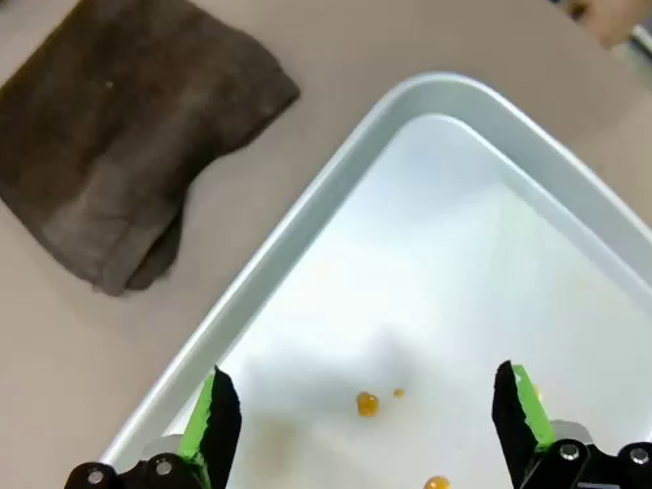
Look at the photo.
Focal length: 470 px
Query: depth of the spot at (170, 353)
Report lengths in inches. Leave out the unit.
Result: 9.4
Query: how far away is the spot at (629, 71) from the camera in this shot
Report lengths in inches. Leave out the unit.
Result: 11.9
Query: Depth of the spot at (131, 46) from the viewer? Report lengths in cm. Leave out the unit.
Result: 25.3
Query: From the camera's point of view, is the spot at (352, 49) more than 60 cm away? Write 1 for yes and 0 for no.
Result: 0
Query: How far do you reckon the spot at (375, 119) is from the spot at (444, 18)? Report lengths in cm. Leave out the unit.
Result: 11.2
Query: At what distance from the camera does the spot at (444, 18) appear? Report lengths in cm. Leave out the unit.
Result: 28.9
